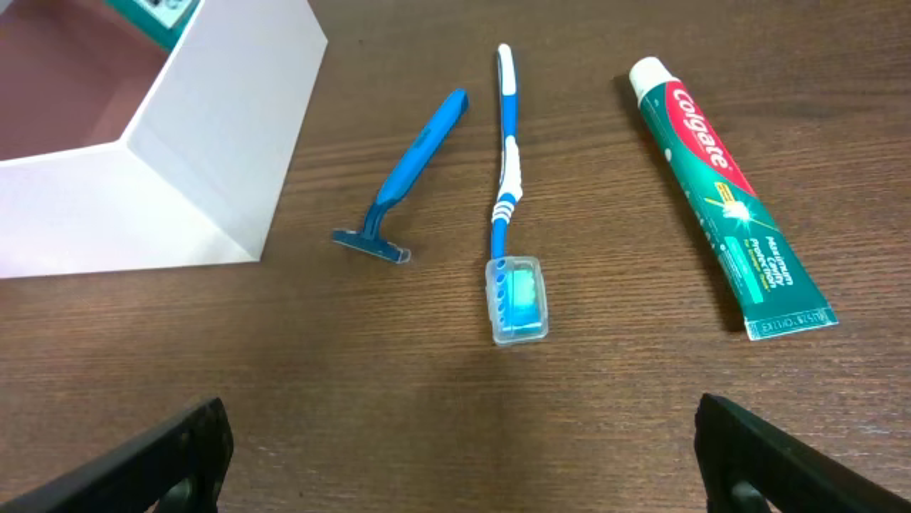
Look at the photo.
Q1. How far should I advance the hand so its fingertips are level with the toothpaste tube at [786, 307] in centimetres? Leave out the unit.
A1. 7.4

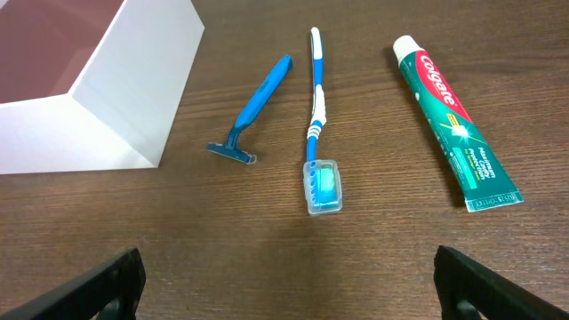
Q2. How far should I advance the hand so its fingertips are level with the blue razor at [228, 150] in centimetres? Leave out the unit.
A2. 14.1

